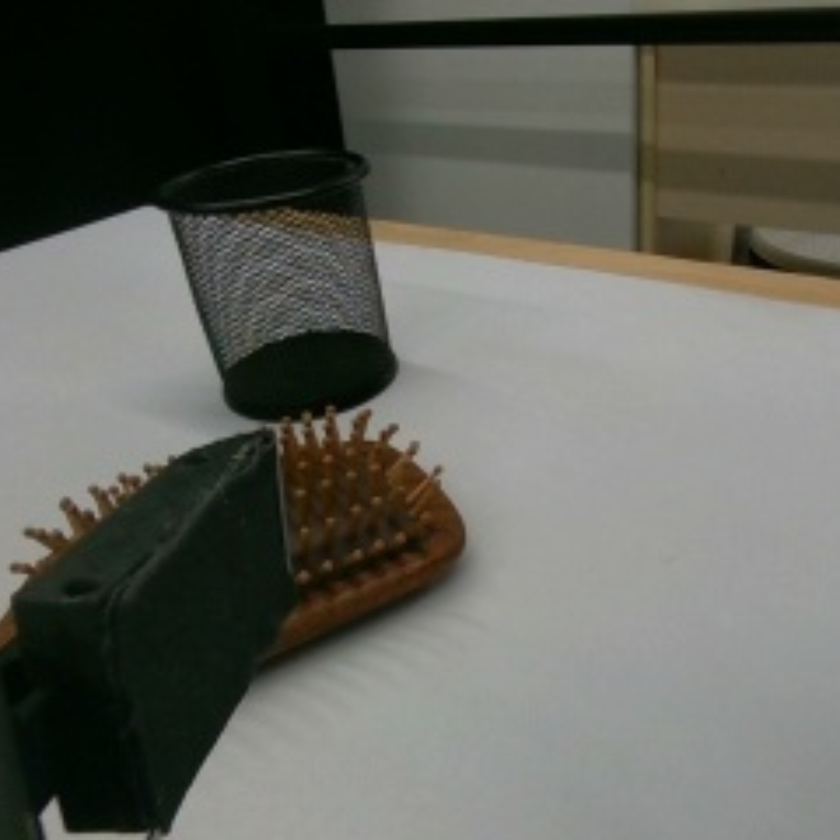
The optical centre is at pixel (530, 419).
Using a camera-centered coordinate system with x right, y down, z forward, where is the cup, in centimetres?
-10.3, -8.1, 29.8
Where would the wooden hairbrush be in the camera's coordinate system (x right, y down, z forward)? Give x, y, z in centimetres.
-4.7, 3.3, 23.4
